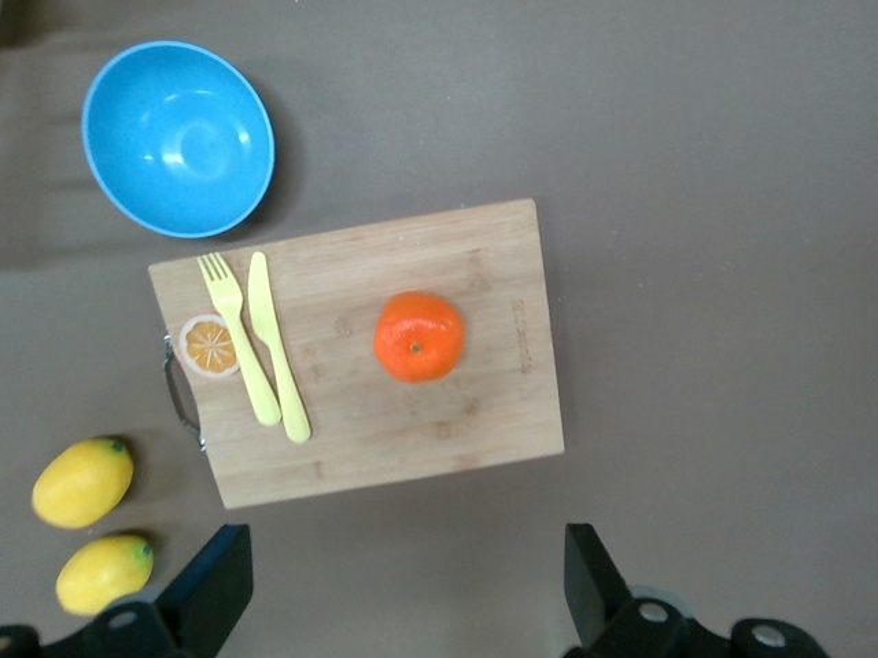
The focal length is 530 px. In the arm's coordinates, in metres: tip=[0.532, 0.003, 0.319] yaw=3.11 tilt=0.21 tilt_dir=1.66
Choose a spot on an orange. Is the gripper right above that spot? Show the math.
Orange: pixel (419, 332)
Going straight down, the gripper lands at: (420, 319)
Gap right in the picture ≈ -0.001 m
Gap up in the picture ≈ -0.009 m
Picture right, in the arm's axes = (cos(yaw), sin(yaw)) = (cos(3.11), sin(3.11)) = (-1.000, 0.032)
Picture up, in the arm's axes = (-sin(yaw), cos(yaw)) = (-0.032, -1.000)
Move = gap right · picture right + gap up · picture up = -0.001 · (-1.000, 0.032) + (-0.009) · (-0.032, -1.000) = (0.001, 0.009) m
Goal = tip + move = (0.532, 0.003) + (0.001, 0.009) = (0.533, 0.012) m
Distance to move = √(0.001² + 0.009²) = 0.009 m
Lined up (within 0.02 m)? 0.009 < 0.02, so yes
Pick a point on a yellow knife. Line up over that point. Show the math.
Yellow knife: pixel (264, 315)
Going straight down, the gripper lands at: (420, 319)
Gap right in the picture ≈ -0.135 m
Gap up in the picture ≈ -0.005 m
Picture right, in the arm's axes = (cos(yaw), sin(yaw)) = (cos(3.11), sin(3.11)) = (-1.000, 0.032)
Picture up, in the arm's axes = (-sin(yaw), cos(yaw)) = (-0.032, -1.000)
Move = gap right · picture right + gap up · picture up = -0.135 · (-1.000, 0.032) + (-0.005) · (-0.032, -1.000) = (0.135, 0.001) m
Goal = tip + move = (0.532, 0.003) + (0.135, 0.001) = (0.667, 0.004) m
Distance to move = √(0.135² + 0.001²) = 0.135 m
Already lined up (within 0.02 m)? 0.135 ≥ 0.02, so no
